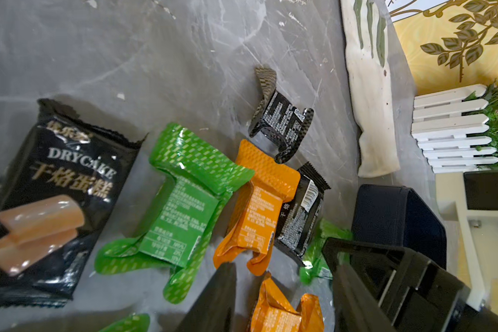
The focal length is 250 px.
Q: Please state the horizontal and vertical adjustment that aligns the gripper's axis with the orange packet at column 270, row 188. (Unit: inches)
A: left: 0.3 in and down: 1.6 in
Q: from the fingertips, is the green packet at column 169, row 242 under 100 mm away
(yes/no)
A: yes
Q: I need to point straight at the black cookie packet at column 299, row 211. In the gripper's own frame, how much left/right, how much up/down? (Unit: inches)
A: right: 0.7 in and down: 2.6 in
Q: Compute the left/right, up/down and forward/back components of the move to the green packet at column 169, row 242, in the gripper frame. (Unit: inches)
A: left: 2.5 in, down: 1.0 in and forward: 1.5 in
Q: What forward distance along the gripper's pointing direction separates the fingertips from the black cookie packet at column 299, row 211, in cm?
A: 10.5 cm
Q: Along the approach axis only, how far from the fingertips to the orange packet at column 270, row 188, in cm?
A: 10.4 cm
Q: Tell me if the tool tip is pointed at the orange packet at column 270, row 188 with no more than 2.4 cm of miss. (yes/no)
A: no
